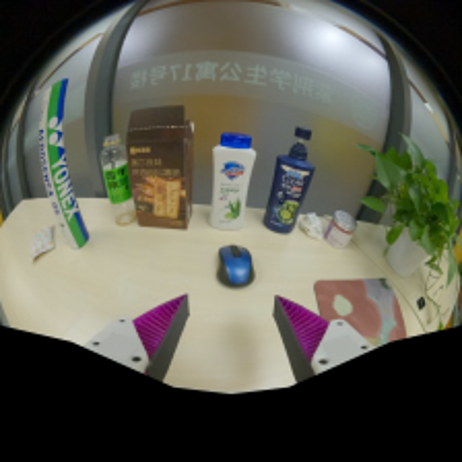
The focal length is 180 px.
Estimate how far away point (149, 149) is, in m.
0.27
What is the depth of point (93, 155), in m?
0.39
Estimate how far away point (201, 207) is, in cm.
46.7
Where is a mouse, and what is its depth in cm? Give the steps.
Location: (236, 267)
Edge pixels: (219, 266), (252, 266)
Size in the image = 252 − 219 = 33 px
Actual size ≈ 5.3 cm
Depth = focal length × actual size ÷ size in the image = 180 × 5.3 ÷ 33 = 28.9 cm
